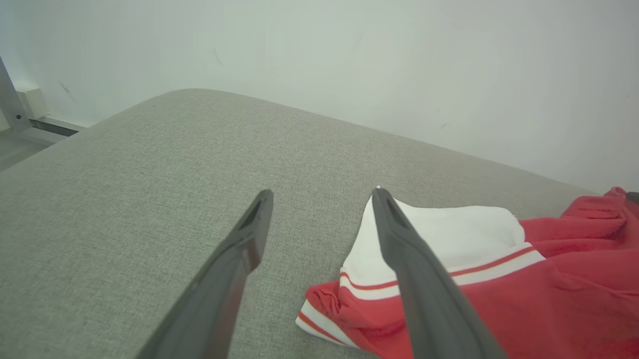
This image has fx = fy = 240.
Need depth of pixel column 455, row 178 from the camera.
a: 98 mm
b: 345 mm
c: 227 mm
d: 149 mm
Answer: b
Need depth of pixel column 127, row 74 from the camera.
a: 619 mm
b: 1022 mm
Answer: a
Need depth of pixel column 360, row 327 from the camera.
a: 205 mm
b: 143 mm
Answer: b
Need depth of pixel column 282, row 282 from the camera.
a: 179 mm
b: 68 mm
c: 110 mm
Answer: a
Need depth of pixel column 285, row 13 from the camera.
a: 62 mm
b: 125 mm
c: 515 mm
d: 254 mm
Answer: c
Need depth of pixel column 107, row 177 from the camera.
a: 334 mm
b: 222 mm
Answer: b
